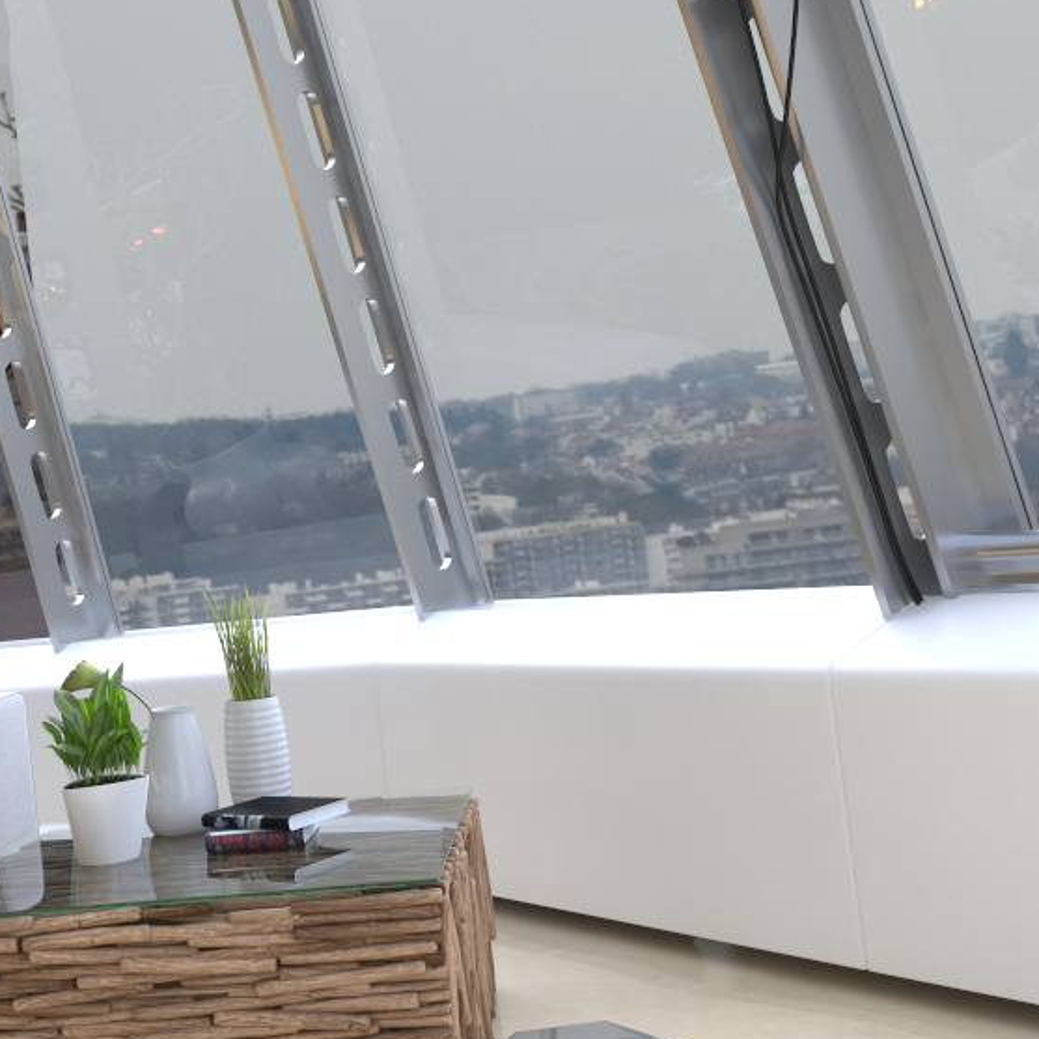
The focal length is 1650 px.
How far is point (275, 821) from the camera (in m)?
3.131
